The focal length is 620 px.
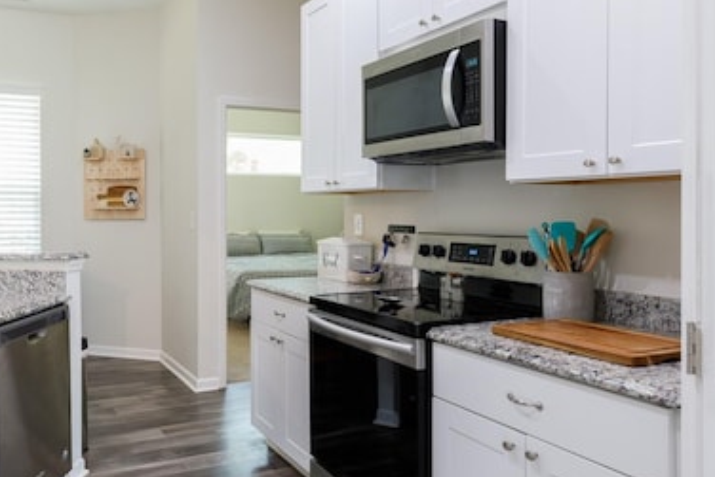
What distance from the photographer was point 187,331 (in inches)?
174

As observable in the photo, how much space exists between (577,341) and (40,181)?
15.2 feet

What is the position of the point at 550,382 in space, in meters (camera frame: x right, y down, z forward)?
(0.46, 0.35, 1.62)

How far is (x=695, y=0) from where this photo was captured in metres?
1.11

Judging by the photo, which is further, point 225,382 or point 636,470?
point 225,382

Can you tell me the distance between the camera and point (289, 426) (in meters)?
2.91

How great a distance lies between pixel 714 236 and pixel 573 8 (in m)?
1.09

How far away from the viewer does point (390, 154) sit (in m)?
2.55

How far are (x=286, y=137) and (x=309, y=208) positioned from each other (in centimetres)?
101

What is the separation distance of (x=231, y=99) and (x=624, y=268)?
299 centimetres

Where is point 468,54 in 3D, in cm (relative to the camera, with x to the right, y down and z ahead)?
(36, -62, 213)

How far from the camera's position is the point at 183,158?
444 centimetres

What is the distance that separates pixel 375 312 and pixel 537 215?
707mm

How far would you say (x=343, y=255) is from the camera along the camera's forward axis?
3.19 meters

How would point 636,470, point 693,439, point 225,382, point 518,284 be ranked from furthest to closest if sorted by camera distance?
point 225,382 > point 518,284 > point 636,470 > point 693,439

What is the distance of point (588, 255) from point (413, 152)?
0.74 meters

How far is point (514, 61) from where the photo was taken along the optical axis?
81.7 inches

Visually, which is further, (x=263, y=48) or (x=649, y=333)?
(x=263, y=48)

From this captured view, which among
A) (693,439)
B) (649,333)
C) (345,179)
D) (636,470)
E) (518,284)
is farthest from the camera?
(345,179)

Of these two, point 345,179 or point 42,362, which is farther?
point 345,179

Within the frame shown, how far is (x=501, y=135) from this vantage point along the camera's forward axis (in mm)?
2115

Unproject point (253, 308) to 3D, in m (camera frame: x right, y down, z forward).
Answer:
(-0.57, 0.38, 3.30)

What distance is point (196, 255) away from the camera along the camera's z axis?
4238mm
